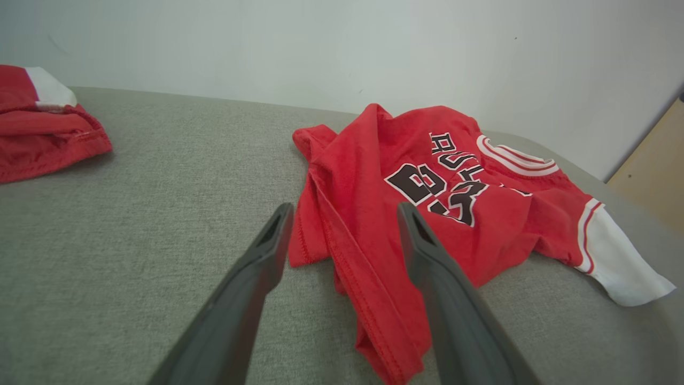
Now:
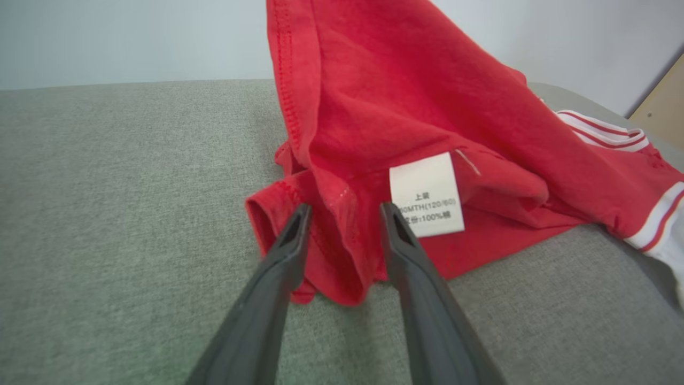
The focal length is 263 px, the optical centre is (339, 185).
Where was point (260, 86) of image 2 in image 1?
[285, 107]
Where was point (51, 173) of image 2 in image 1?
[160, 135]
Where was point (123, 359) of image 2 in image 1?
[205, 213]
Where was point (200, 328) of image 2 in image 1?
[244, 208]
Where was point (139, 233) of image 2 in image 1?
[213, 167]
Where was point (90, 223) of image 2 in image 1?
[186, 160]
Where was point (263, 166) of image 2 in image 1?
[283, 148]
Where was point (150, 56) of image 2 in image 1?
[206, 79]
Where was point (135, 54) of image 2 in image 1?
[195, 77]
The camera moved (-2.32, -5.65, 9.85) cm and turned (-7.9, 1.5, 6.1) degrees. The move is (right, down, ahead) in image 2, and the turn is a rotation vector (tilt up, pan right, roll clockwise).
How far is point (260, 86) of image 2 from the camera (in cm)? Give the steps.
Same point in image 1: (285, 107)
Lens distortion: small
Without the rotation = (285, 107) rotated by (7.9, -1.5, -6.1) degrees = (264, 72)
Parallax in y = 72 − 86 = -14 px
Pixels from centre = 72 − 185 = -113 px
Depth = (focal length × move down − pixels from centre × move ahead) / parallax = (263 × (-5.65) − (-113) × 9.85) / (-14) = (-1485.95 − (-1113.05)) / (-14) = -372.9 / (-14) = 26.6 cm
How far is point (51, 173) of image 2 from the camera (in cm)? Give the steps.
Same point in image 1: (160, 135)
Lens distortion: too large to triangulate
Estimated depth ≈ 13.9 cm
